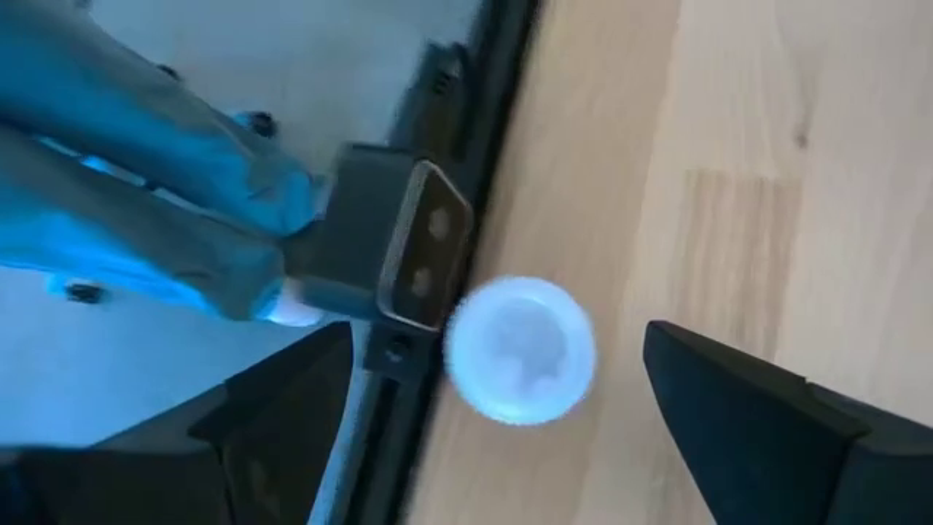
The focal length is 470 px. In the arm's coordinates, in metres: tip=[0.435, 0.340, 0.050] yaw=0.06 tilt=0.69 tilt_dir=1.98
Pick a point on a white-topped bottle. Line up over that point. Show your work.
White-topped bottle: at (521, 350)
Spot straight below the gripper: (510, 336)
Offset right in the picture ~ 0.003 m
Offset up in the picture ~ -0.004 m
Picture right, in the arm's axes = (cos(yaw), sin(yaw)) = (cos(0.06), sin(0.06)) = (0.998, 0.060)
Picture up, in the arm's axes = (-sin(yaw), cos(yaw)) = (-0.060, 0.998)
Move = offset right * picture right + offset up * picture up = 0.003 * (0.998, 0.060) + (-0.004) * (-0.060, 0.998) = (0.003, -0.004) m
New position = tip + move = (0.435, 0.340) + (0.003, -0.004) = (0.438, 0.336) m
Distance to move = sqrt(0.003**2 + (-0.004)**2) = 0.005 m
Lined up to begin with (within 0.02 m)? 0.005 < 0.02, so yes
